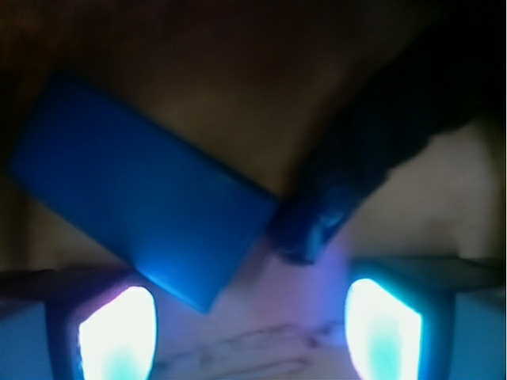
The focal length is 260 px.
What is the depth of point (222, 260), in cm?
6.8
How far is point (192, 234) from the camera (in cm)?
6.9
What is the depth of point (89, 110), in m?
0.073
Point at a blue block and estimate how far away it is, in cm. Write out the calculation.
Pixel: (138, 185)
Edge pixels: (103, 245), (170, 134)
Size in pixels = sqrt((170 - 103)**2 + (245 - 134)**2) = 130 px
True size ~ 3.7 cm
Depth = focal length * true size / size in pixels = 260 * 3.7 / 130 = 7.4 cm
